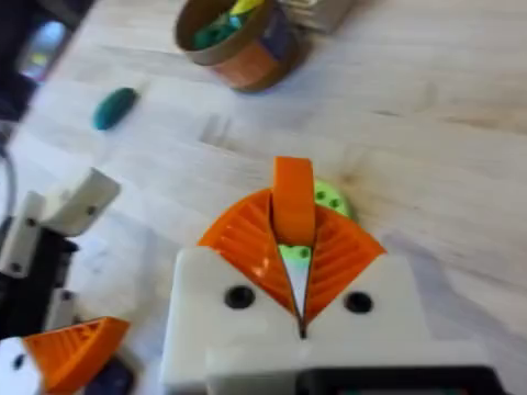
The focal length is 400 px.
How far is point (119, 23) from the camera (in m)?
0.818
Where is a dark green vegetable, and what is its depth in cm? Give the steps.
Location: (115, 108)
Endpoints: (94, 127), (132, 89)
Span in pixels = √((132 − 94)² + (127 − 89)²) = 54 px
Actual span ≈ 8.9 cm
Depth = focal length × actual span ÷ span in pixels = 400 × 8.9 ÷ 54 = 65.9 cm
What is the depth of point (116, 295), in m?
0.513
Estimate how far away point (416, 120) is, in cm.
40.8
